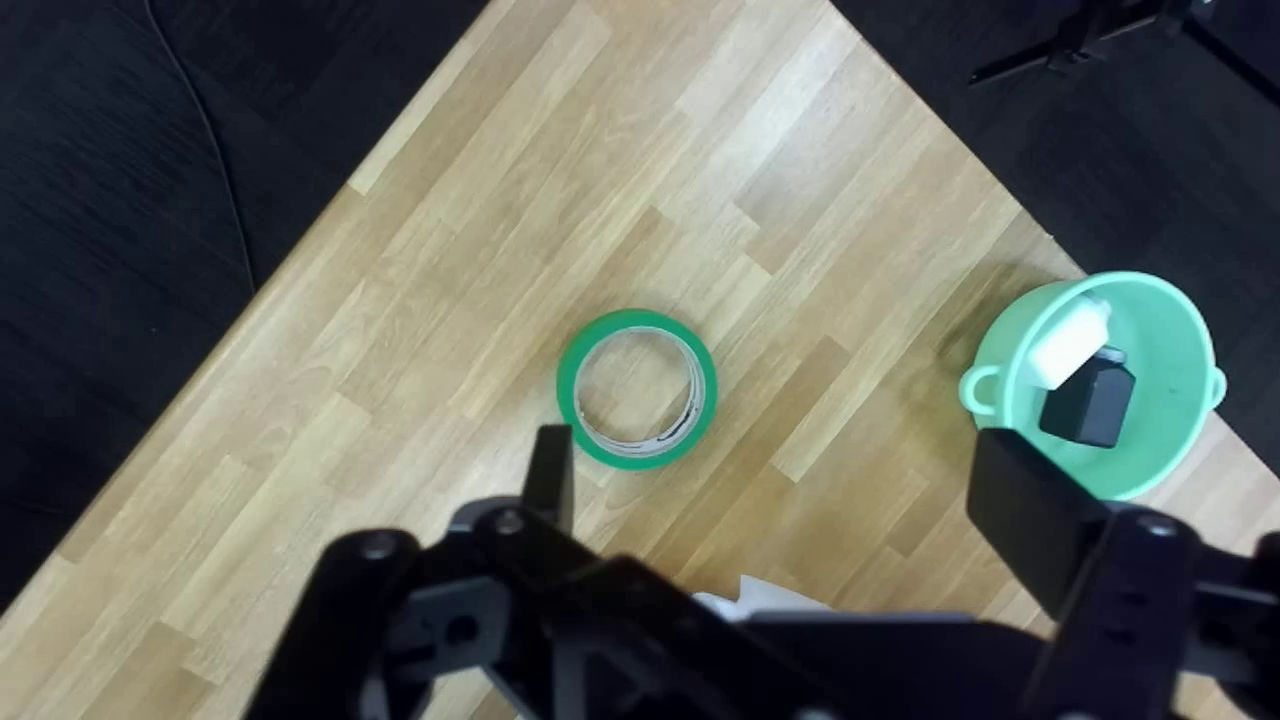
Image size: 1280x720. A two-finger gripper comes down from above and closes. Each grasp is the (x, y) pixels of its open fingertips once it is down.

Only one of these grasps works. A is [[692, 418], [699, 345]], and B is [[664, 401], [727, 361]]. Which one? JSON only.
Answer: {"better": "B", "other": "too_narrow"}

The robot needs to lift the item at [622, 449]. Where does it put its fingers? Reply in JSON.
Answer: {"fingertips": [[663, 359], [703, 324]]}

